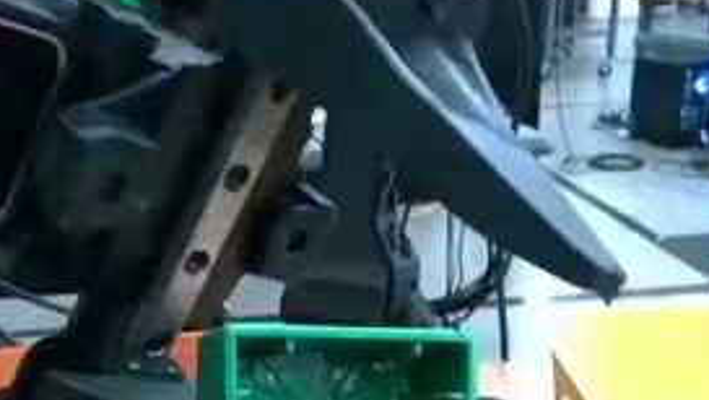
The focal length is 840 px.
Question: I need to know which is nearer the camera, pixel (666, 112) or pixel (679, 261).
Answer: Pixel (679, 261)

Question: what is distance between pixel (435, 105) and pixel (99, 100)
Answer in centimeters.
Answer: About 7.2 centimeters

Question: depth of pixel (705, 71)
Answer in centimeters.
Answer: About 519.4 centimeters

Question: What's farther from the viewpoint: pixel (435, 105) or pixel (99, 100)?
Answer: Pixel (99, 100)

